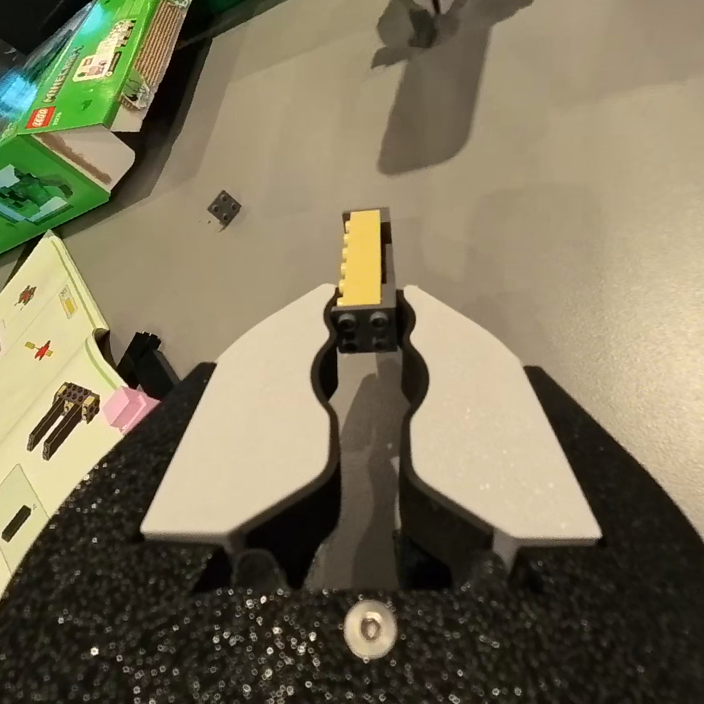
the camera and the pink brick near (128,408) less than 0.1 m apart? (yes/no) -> No
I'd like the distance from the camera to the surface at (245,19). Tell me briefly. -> Close to 0.403 m.
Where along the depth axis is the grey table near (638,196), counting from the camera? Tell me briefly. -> It's about 0.146 m away.
